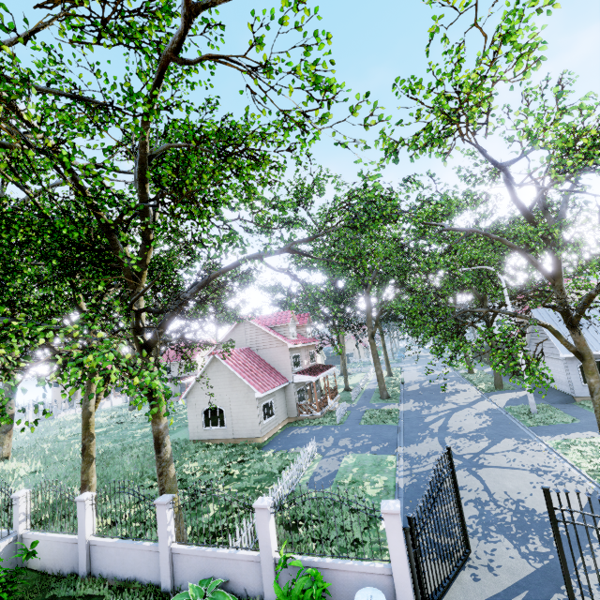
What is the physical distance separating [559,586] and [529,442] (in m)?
10.00

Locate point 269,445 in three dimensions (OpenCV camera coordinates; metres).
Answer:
(-2.00, 9.57, 19.69)

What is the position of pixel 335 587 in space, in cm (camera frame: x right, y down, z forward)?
(84, 690, 720)

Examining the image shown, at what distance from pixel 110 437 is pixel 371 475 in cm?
2668

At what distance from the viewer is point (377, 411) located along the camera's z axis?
25.2m

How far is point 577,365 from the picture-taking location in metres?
20.3

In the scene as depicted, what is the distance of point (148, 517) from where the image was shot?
12.3 metres

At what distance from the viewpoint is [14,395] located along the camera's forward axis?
24719mm

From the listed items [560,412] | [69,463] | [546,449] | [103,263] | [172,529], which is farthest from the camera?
[69,463]

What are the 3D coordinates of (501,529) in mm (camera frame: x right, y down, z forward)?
(6284, 7163, 9375)

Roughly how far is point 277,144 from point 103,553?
15132mm

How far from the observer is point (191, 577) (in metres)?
8.45

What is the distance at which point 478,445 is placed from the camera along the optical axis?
622 inches

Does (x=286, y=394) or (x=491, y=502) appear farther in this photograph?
(x=286, y=394)

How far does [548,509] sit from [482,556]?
3719mm

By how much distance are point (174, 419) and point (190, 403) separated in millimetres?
13043

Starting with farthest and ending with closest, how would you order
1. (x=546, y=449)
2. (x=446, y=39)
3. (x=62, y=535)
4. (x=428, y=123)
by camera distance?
(x=546, y=449) → (x=62, y=535) → (x=428, y=123) → (x=446, y=39)

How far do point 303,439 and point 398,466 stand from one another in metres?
7.24

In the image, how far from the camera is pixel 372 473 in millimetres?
14203

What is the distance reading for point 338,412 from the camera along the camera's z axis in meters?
23.7

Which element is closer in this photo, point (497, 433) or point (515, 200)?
point (515, 200)

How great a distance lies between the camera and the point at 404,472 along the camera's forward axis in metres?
14.1

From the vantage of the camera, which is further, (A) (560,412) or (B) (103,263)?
(A) (560,412)
